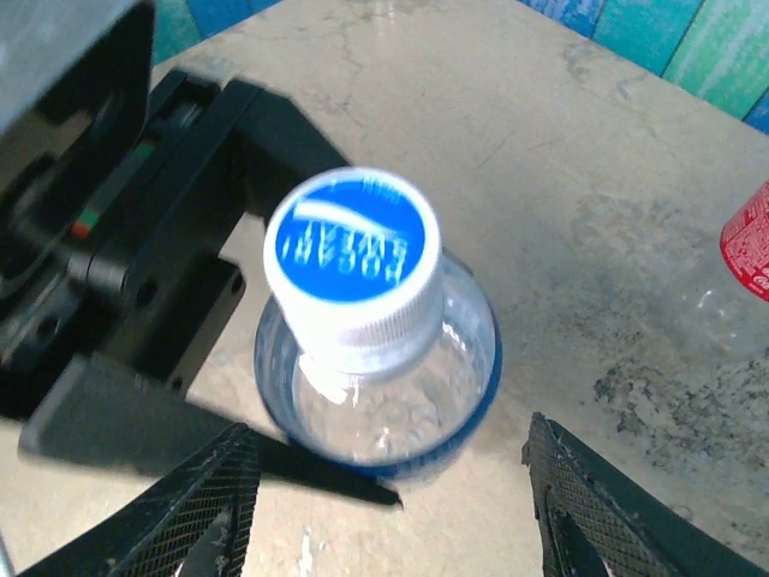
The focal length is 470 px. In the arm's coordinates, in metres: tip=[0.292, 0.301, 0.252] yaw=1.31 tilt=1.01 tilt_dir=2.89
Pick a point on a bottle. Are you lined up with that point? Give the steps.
Bottle: at (377, 354)
Where the gripper would land if it went straight down: (393, 456)
Gap right in the image ≈ -0.001 m
Gap up in the image ≈ 0.011 m
Image right, in the arm's axes = (cos(yaw), sin(yaw)) = (cos(1.31), sin(1.31)) = (0.258, 0.966)
Image up, in the arm's axes = (-sin(yaw), cos(yaw)) = (-0.966, 0.258)
Move = gap right × image right + gap up × image up = -0.001 × (0.258, 0.966) + 0.011 × (-0.966, 0.258) = (-0.011, 0.002) m
Goal = tip + move = (0.292, 0.301) + (-0.011, 0.002) = (0.281, 0.303) m
Length of the move = √((-0.011)² + 0.002²) = 0.011 m
Lined up (within 0.02 m)? 0.011 < 0.02, so yes
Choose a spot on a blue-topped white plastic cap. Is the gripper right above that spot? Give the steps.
Blue-topped white plastic cap: at (353, 271)
Where the gripper would land if it went straight down: (393, 456)
Gap right in the image ≈ -0.004 m
Gap up in the image ≈ 0.020 m
Image right, in the arm's axes = (cos(yaw), sin(yaw)) = (cos(1.31), sin(1.31)) = (0.258, 0.966)
Image up, in the arm's axes = (-sin(yaw), cos(yaw)) = (-0.966, 0.258)
Move = gap right × image right + gap up × image up = -0.004 × (0.258, 0.966) + 0.020 × (-0.966, 0.258) = (-0.020, 0.001) m
Goal = tip + move = (0.292, 0.301) + (-0.020, 0.001) = (0.272, 0.302) m
Length of the move = √((-0.020)² + 0.001²) = 0.02002 m
Lined up (within 0.02 m)? 0.02002 ≥ 0.02, so no
